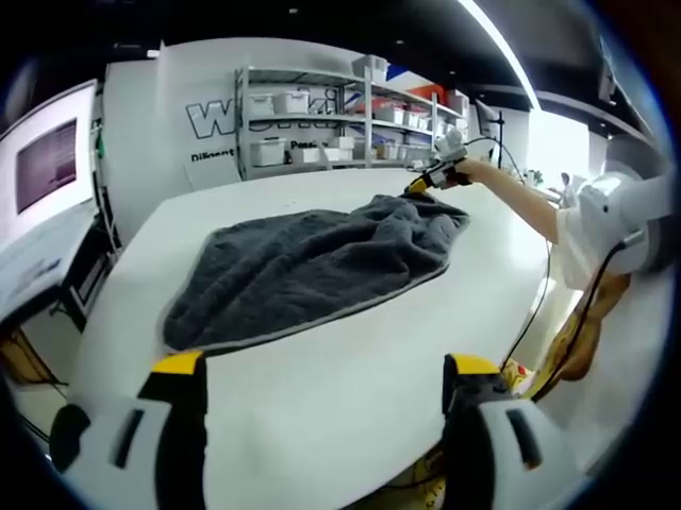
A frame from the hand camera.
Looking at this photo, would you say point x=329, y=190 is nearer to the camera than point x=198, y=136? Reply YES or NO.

YES

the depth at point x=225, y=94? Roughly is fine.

approx. 2041 millimeters

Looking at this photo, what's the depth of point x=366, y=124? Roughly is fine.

approx. 2592 millimeters

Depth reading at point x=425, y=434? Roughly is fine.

approx. 112 millimeters

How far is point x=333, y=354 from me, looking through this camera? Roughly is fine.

approx. 187 millimeters

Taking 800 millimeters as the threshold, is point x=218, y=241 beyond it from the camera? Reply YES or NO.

NO

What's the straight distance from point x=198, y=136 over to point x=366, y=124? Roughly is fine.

approx. 2183 millimeters

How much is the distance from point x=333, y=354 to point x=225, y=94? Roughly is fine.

approx. 3148 millimeters

